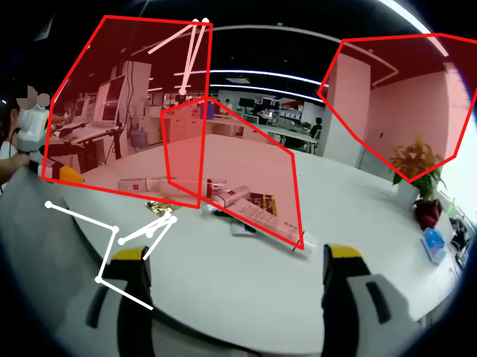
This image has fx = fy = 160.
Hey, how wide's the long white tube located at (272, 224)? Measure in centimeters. 4.2 cm
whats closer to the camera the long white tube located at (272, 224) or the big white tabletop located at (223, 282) the big white tabletop
